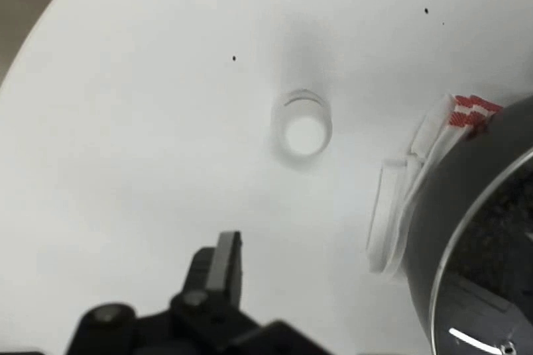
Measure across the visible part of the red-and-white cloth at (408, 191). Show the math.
Physical size ~ 14.6 cm
Opposite edges: (368, 259), (465, 96)
Apparent size = sqrt((465 - 368)**2 + (259 - 96)**2) = 190 px
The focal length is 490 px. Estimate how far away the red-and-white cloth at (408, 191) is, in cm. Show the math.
Distance from the camera = focal length * physical size / apparent size = 490 * 14.6 / 190 = 37.7 cm
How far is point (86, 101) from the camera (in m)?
0.380
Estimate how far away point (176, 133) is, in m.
0.384
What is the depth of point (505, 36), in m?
0.347
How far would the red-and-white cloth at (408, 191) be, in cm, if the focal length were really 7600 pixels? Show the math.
Distance from the camera = focal length * physical size / apparent size = 7600 * 14.6 / 190 = 584.0 cm
